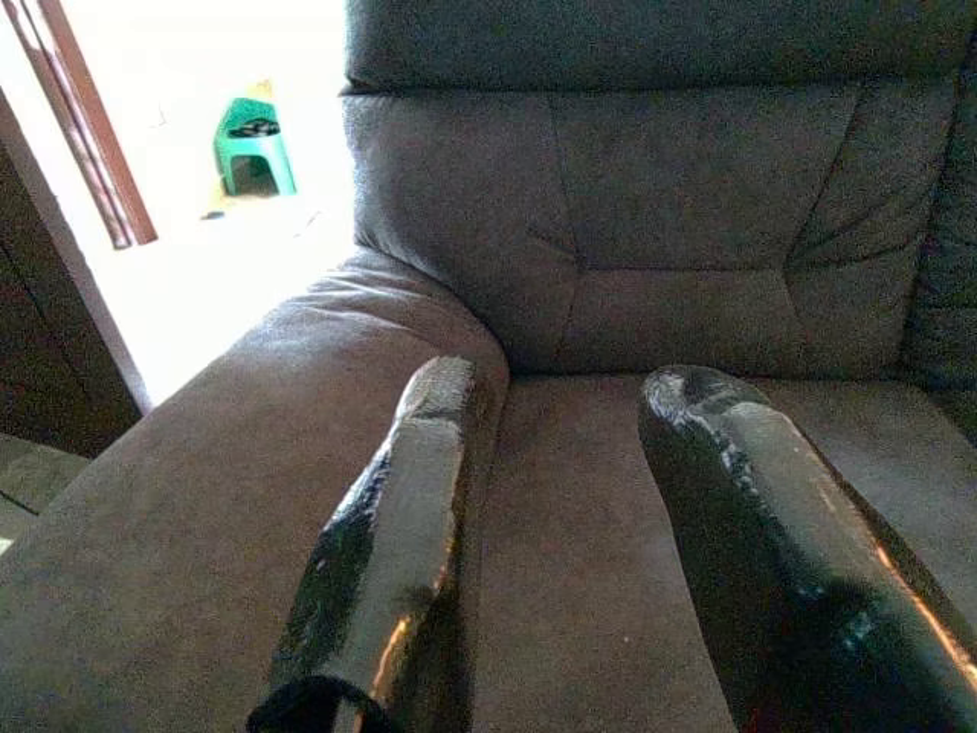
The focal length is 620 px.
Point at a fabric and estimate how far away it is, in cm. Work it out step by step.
Location: (408, 45)
Opposite edges: (348, 45), (964, 45)
Size in the image = 964 - 348 = 616 px
True size ~ 63.7 cm
Depth = focal length * true size / size in the image = 620 * 63.7 / 616 = 64.1 cm
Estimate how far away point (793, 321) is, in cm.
68.1
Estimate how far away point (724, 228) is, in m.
0.664
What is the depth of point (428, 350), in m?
0.629
